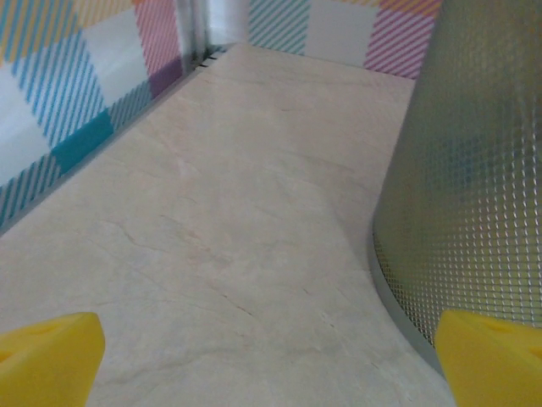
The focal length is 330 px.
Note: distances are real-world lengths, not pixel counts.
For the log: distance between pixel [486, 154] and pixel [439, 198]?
I'd say 3.5 cm.
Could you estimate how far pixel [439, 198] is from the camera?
Around 15.5 cm.
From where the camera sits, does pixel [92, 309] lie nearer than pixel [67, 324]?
No.
